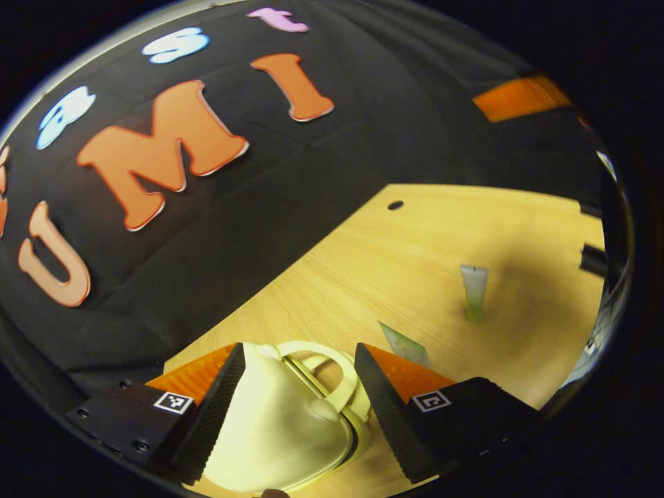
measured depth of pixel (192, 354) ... 53.2 centimetres
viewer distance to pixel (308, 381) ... 26.5 centimetres
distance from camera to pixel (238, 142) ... 48.2 centimetres
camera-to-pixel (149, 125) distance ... 32.8 centimetres
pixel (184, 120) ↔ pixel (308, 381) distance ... 69.3 centimetres
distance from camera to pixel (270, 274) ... 66.5 centimetres
